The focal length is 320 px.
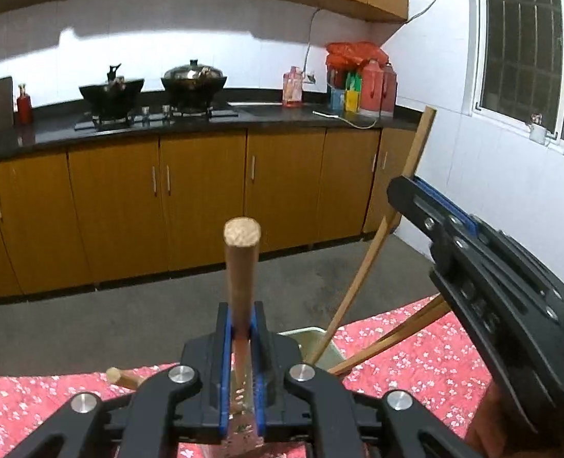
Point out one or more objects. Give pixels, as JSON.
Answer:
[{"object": "spatula", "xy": [239, 260]}]

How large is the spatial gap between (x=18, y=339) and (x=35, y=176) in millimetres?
708

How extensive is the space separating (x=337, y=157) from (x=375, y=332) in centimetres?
123.2

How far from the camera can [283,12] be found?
1618 millimetres

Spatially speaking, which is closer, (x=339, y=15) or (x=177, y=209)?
(x=177, y=209)

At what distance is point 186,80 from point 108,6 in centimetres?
69.2

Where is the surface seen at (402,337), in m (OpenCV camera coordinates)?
(0.082, 0.071, 0.192)

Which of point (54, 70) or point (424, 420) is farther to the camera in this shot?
point (54, 70)

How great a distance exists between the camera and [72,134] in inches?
38.99

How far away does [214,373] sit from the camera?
8.4cm

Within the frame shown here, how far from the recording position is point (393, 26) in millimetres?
1743

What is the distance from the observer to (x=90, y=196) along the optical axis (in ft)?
3.589

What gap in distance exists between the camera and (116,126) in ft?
3.576

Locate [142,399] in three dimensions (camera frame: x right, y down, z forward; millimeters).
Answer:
(-35, 45, 68)

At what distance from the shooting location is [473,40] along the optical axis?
1.323 metres

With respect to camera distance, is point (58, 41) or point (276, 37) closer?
point (58, 41)

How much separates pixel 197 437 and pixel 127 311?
137.6cm

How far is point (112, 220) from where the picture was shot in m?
1.190
